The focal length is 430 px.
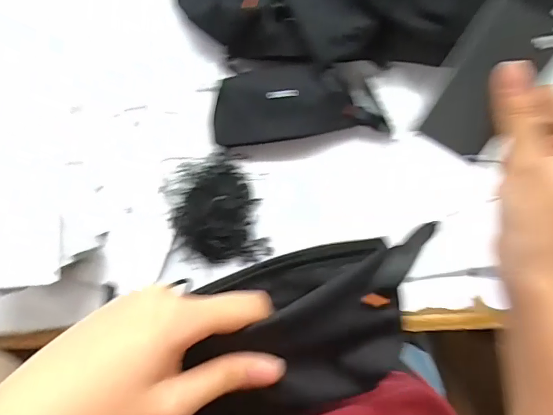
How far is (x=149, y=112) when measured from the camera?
571 mm

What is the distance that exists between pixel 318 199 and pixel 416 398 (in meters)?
0.285

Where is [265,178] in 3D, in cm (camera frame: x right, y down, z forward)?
(-1.4, -3.7, 55.2)

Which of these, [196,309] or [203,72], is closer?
[196,309]

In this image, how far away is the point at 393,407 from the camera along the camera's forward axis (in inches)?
10.63

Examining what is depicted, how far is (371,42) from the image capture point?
1.728 feet

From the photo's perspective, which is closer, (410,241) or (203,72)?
(410,241)

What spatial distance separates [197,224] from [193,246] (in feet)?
0.098

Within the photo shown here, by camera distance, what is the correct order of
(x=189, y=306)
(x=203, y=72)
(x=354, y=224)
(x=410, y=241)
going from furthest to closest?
(x=203, y=72) → (x=354, y=224) → (x=410, y=241) → (x=189, y=306)

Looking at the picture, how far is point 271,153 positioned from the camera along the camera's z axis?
0.561 m

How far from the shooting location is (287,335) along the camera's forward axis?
23.1 centimetres

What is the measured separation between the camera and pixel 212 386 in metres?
0.213

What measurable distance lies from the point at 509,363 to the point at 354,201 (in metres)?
0.277

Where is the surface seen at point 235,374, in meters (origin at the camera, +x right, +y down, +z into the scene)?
(-0.021, 0.085, 0.220)

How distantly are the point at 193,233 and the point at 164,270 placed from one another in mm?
57

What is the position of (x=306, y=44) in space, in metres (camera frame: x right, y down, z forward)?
(0.036, -0.197, 0.523)

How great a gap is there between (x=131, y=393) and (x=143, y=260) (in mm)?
358

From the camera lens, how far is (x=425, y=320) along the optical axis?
0.527 m

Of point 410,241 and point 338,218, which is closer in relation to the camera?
point 410,241

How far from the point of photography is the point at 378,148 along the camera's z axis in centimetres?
54.8

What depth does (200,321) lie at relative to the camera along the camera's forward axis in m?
0.208

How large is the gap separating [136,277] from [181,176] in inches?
5.38

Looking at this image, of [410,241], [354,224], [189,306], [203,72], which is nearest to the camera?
[189,306]
